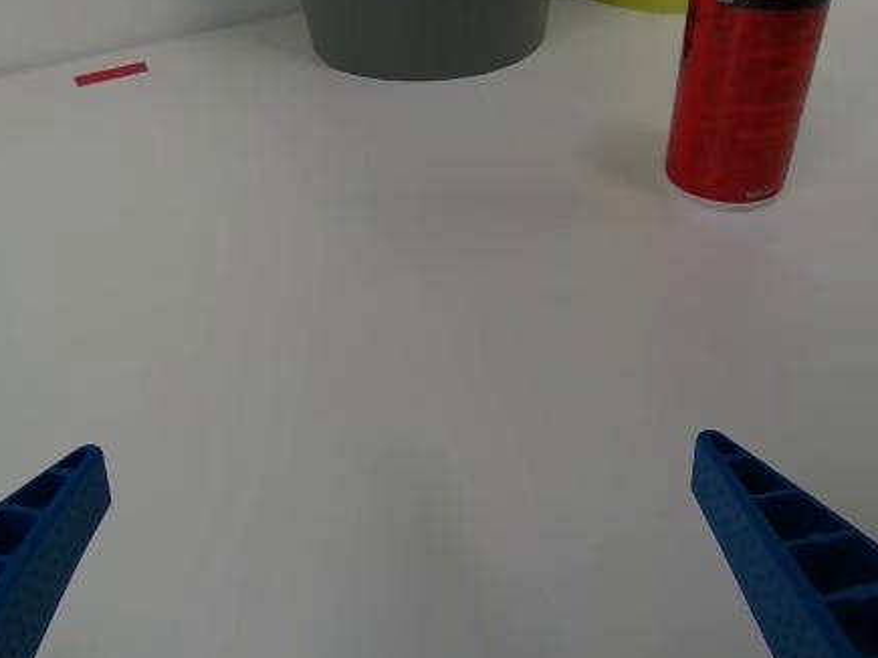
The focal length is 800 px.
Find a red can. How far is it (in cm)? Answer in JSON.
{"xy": [749, 71], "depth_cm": 30.5}
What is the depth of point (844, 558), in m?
0.12
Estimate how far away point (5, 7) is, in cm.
50.3
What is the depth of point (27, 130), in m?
0.45
